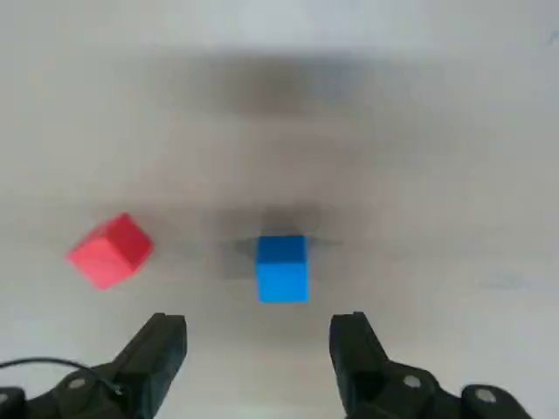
> What's the camera's distance to point (213, 102)? Tell me briefly.
The scene depth at point (213, 102) is 8.5 in.
> the depth at point (462, 323)? Tell me briefly.
The scene depth at point (462, 323) is 11.8 in.
> Out of point (432, 319) and point (19, 155), which is closer in? Use a full sentence.
In the comparison between point (432, 319) and point (19, 155), the closer to the camera is point (19, 155).
> How far does point (432, 319) sit from point (19, 155)? Tell me briefly.
The distance separating point (19, 155) and point (432, 319) is roughly 13.8 in.
> what is distance of point (451, 179) to the camera
Use a full sentence.
Seen from the camera, point (451, 179) lies at a depth of 9.3 in.
